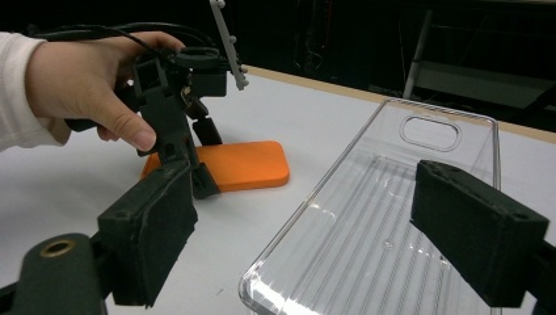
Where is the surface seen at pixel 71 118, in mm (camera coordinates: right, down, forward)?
(-173, -32, 237)

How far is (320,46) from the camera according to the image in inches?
82.01

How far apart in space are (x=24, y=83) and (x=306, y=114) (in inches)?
12.64

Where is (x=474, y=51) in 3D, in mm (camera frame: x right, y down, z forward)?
(1065, -569, 1531)

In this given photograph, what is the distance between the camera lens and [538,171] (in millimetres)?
314

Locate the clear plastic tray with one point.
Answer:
(395,217)

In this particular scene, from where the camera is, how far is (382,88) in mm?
1974

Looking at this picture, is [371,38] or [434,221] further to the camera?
[371,38]

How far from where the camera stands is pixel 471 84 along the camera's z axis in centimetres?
146.7

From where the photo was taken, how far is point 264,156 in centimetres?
31.8

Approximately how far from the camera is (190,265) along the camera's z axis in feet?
0.710

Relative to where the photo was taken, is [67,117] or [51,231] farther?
[51,231]

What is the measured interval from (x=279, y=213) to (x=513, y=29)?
70.64 inches

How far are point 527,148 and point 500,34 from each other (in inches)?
59.75

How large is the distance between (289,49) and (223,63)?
152.0cm

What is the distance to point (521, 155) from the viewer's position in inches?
13.37

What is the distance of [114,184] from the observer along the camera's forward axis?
296 millimetres

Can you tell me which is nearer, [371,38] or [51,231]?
[51,231]
